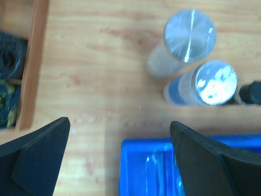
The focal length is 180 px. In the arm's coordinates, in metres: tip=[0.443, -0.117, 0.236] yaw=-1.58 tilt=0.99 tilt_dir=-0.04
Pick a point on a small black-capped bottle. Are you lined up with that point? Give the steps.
Small black-capped bottle: pixel (255, 93)
Spot straight below the gripper: (115, 120)
Offset right in the image: about 0.220 m
Offset up in the image: about 0.047 m
Image right, in the arm's axes = (cos(yaw), sin(yaw)) = (cos(-1.58), sin(-1.58)) = (-0.009, -1.000)
Image up, in the arm's axes = (-sin(yaw), cos(yaw)) = (1.000, -0.009)
Move = offset right * image right + offset up * image up = 0.220 * (-0.009, -1.000) + 0.047 * (1.000, -0.009) = (0.045, -0.220) m
Goal = tip + move = (0.443, -0.117) + (0.045, -0.220) = (0.488, -0.337) m
Length of the move = sqrt(0.045^2 + (-0.220)^2) = 0.225 m
Lined up (within 0.02 m)? 0.225 >= 0.02, so no
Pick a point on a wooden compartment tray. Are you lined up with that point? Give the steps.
Wooden compartment tray: pixel (31, 81)
Spot straight below the gripper: (115, 120)
Offset right in the image: about -0.164 m
Offset up in the image: about 0.071 m
Image right, in the arm's axes = (cos(yaw), sin(yaw)) = (cos(-1.58), sin(-1.58)) = (-0.009, -1.000)
Image up, in the arm's axes = (-sin(yaw), cos(yaw)) = (1.000, -0.009)
Move = offset right * image right + offset up * image up = -0.164 * (-0.009, -1.000) + 0.071 * (1.000, -0.009) = (0.072, 0.163) m
Goal = tip + move = (0.443, -0.117) + (0.072, 0.163) = (0.515, 0.046) m
Length of the move = sqrt(0.072^2 + 0.163^2) = 0.178 m
Lined up (within 0.02 m)? 0.178 >= 0.02, so no
